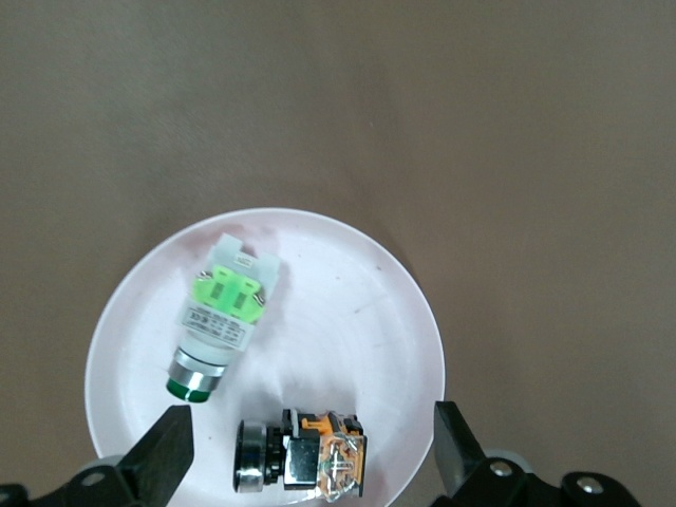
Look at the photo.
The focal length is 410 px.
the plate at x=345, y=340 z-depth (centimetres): 23.3
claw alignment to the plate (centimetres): right 1.3 and up 0.9
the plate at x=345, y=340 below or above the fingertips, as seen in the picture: above
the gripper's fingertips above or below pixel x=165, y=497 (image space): above
